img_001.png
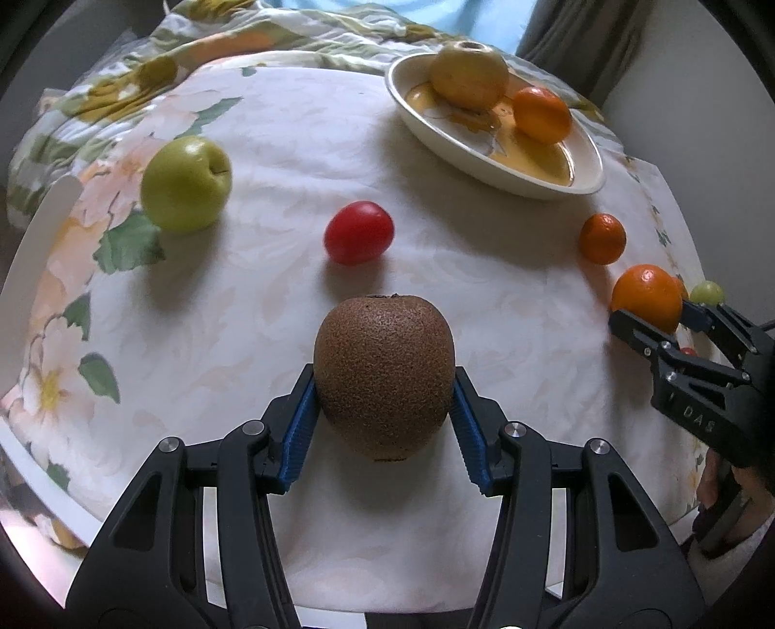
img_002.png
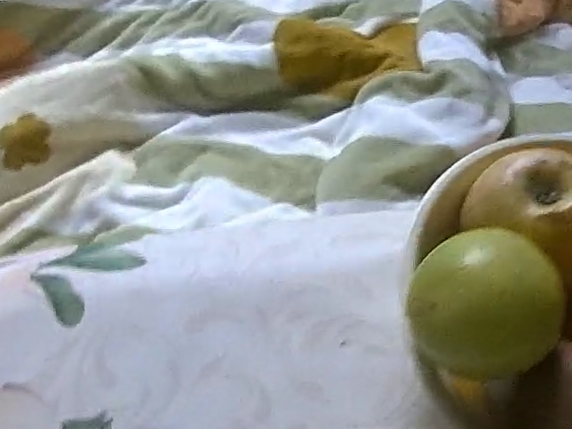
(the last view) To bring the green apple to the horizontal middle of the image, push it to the left.
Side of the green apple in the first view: left.
